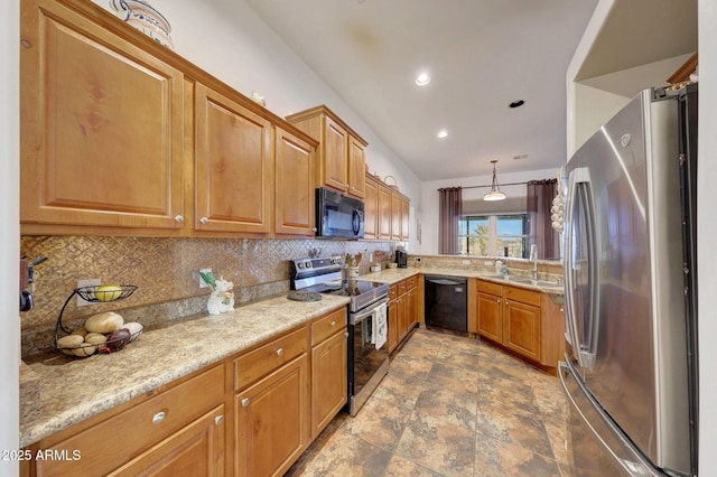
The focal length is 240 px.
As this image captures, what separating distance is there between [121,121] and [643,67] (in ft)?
9.00

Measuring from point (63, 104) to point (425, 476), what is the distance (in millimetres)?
2314

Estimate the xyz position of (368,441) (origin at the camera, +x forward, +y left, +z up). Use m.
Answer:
(1.62, -0.06, -1.36)

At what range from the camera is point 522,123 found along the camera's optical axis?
3.31 meters

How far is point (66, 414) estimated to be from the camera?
0.59 meters

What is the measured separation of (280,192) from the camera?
160 cm

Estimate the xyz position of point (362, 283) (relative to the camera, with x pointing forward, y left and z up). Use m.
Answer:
(2.42, -0.04, -0.46)

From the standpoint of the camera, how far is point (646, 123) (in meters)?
0.71

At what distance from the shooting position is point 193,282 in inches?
55.8

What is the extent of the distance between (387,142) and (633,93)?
2.95 meters

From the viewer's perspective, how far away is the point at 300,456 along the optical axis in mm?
1474

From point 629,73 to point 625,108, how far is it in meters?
1.25

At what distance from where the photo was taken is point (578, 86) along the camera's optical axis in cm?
166

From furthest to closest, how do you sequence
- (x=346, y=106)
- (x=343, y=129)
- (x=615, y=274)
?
(x=346, y=106) > (x=343, y=129) > (x=615, y=274)

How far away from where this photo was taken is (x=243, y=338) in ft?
3.50

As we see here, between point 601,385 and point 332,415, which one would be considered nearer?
point 601,385

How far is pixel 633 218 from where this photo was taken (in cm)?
75

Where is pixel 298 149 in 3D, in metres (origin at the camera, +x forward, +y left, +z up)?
(1.77, 0.44, 0.65)

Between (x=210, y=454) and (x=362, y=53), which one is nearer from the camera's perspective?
(x=210, y=454)

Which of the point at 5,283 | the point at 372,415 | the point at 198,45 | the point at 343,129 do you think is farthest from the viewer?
the point at 343,129

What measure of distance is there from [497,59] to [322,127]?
171 cm

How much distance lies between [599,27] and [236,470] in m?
2.80
